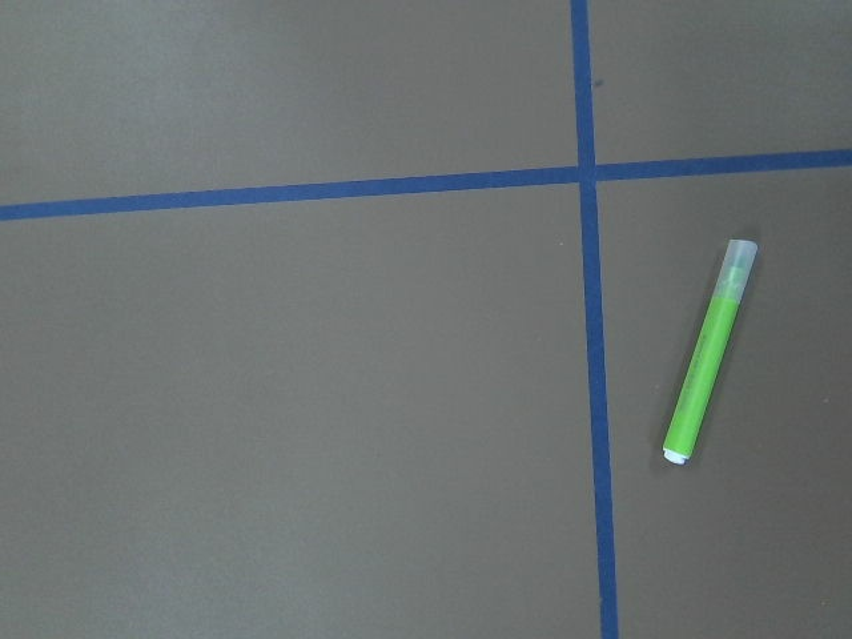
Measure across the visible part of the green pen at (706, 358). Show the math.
True size ≈ 13.5 cm
Edges: (673, 463), (745, 240)
Apparent size = √((745 - 673)² + (463 - 240)²) = 234 px
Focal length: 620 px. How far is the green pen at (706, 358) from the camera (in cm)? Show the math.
Distance from the camera = focal length × true size / apparent size = 620 × 13.5 / 234 = 35.8 cm
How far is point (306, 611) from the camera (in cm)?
38.9
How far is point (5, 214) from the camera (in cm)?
41.6
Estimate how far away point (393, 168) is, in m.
0.390
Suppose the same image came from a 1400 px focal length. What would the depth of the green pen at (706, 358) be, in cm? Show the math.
Distance from the camera = focal length × true size / apparent size = 1400 × 13.5 / 234 = 80.8 cm
